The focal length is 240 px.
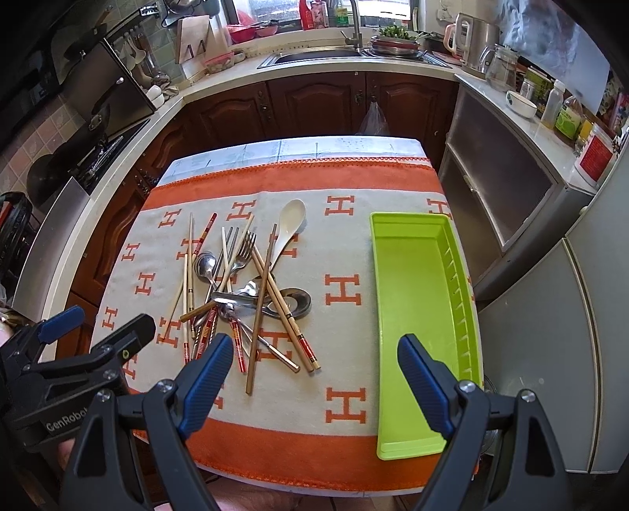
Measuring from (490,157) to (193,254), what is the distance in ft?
2.807

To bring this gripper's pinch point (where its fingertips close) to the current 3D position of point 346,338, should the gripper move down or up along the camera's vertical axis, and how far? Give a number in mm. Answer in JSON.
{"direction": "down", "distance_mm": 46}

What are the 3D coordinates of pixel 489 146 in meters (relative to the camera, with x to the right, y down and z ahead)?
(0.557, -0.397, 0.543)

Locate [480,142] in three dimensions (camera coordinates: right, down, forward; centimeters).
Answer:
(55.9, -43.4, 58.8)

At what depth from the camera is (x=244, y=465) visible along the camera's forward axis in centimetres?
21.3

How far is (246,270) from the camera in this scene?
348mm

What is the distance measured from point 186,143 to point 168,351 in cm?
85.2

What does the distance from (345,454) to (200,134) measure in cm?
115.1

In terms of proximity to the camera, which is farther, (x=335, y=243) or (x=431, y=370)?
(x=335, y=243)

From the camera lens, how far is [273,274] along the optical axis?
1.112 feet

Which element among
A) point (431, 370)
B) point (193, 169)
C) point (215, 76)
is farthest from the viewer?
point (215, 76)

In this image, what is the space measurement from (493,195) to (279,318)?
73.3 cm

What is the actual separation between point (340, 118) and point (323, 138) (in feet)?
1.481

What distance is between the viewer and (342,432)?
0.751 ft

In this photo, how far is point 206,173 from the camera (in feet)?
1.595

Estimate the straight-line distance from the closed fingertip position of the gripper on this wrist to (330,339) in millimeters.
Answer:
165

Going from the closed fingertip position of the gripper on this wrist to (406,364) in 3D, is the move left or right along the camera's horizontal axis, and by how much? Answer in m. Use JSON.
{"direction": "right", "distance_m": 0.042}

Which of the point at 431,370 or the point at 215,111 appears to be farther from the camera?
the point at 215,111

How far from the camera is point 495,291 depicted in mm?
708

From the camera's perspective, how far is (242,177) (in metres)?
0.455

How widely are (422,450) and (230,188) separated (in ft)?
1.716

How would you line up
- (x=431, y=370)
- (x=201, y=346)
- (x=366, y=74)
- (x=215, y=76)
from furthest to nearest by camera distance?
(x=215, y=76) > (x=366, y=74) > (x=201, y=346) > (x=431, y=370)

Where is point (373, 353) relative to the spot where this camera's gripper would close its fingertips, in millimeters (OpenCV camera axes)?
(69, 64, 142)

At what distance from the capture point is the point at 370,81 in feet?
2.189

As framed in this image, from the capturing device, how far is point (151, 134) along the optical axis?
0.547 meters

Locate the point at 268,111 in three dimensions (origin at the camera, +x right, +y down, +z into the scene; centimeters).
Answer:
(-18.4, -62.8, 78.2)

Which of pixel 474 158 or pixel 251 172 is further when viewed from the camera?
pixel 474 158
